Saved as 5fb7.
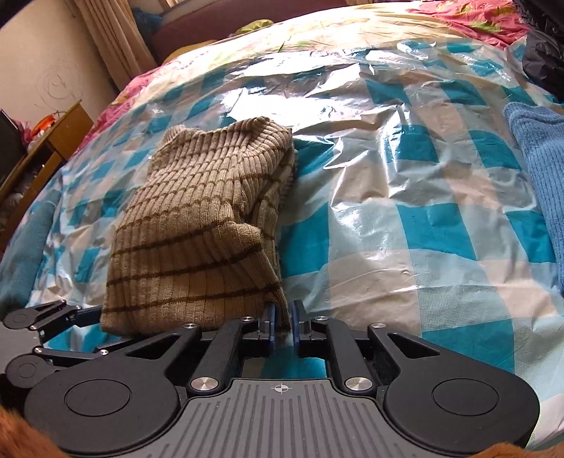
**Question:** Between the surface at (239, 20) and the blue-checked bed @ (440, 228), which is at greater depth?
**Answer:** the surface at (239, 20)

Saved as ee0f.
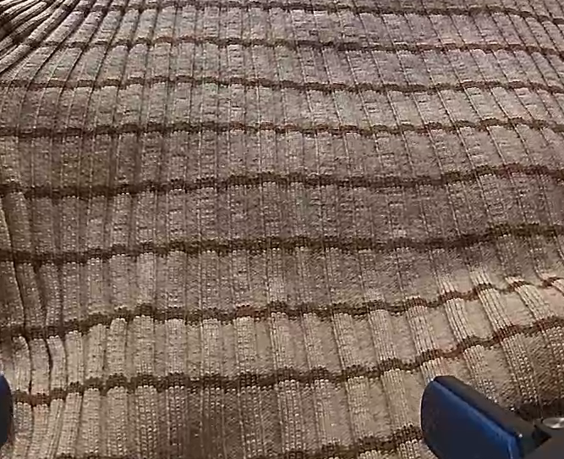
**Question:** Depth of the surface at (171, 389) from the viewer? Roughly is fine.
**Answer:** 18 centimeters

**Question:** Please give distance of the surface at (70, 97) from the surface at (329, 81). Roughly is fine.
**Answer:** 11 centimeters

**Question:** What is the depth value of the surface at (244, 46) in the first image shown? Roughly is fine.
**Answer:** 69 centimeters

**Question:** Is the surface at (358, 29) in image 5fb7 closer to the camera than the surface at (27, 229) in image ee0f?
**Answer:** no

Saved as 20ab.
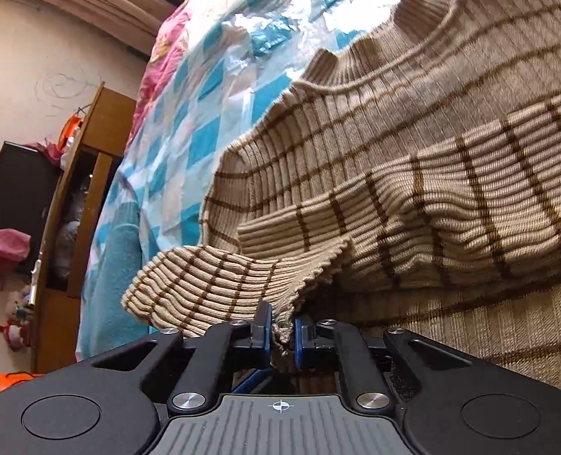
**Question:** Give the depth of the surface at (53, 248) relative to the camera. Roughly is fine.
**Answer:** 104 centimeters

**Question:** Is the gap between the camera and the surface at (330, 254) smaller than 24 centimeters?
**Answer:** yes

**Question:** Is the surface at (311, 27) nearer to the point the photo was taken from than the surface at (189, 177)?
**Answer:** yes

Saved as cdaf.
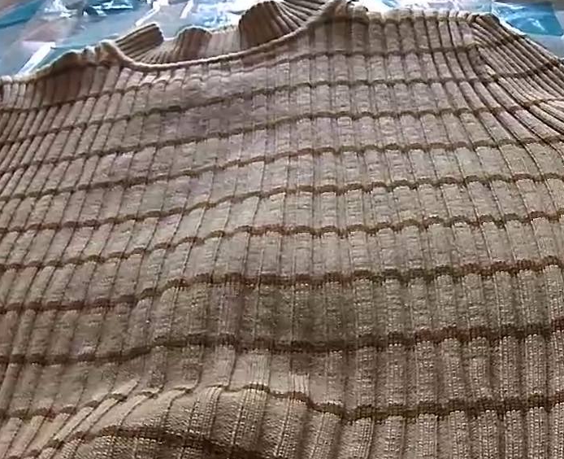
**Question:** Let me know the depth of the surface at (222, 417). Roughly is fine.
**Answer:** 17 centimeters

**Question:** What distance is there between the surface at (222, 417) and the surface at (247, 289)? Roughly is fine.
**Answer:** 6 centimeters

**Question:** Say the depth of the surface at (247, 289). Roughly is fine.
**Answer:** 22 centimeters

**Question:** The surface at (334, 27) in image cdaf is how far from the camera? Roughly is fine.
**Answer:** 35 centimeters

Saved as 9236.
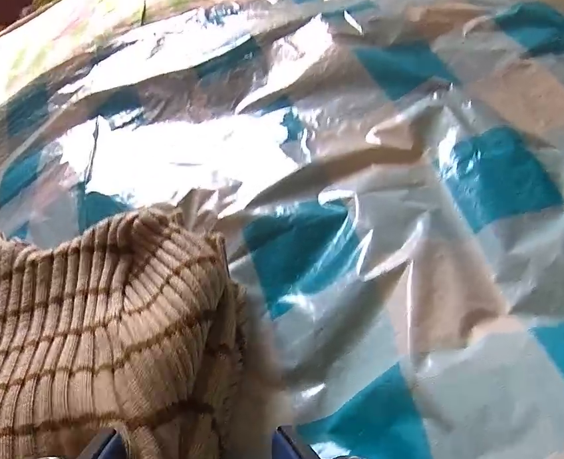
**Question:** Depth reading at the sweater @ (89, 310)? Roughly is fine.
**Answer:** 21 centimeters

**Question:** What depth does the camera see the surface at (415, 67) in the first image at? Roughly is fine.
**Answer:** 31 centimeters

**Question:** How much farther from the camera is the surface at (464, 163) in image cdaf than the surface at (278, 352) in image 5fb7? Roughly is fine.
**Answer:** 9 centimeters

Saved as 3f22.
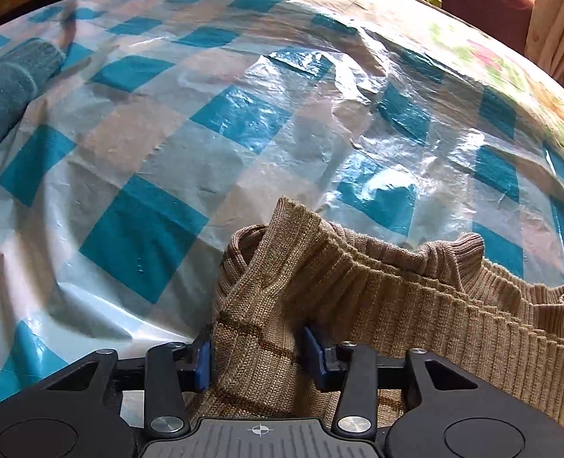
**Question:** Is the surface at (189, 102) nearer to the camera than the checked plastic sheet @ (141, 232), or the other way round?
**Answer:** the checked plastic sheet @ (141, 232)

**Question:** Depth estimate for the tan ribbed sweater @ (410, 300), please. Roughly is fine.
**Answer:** 14 centimeters

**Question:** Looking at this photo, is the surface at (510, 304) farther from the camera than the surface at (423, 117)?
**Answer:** no

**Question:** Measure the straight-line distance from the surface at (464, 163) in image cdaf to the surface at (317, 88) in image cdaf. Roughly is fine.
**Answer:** 10 centimeters

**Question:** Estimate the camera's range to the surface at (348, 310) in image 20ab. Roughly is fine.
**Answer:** 17 centimeters

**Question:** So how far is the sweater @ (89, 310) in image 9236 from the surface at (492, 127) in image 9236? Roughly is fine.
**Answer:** 23 centimeters

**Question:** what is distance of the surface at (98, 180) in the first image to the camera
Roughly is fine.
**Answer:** 43 centimeters

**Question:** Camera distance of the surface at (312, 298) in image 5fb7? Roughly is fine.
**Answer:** 17 centimeters

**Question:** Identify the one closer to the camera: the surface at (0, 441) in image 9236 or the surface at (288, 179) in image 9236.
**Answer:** the surface at (0, 441) in image 9236

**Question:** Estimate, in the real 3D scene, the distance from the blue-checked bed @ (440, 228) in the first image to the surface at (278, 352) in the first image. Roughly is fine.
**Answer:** 15 centimeters

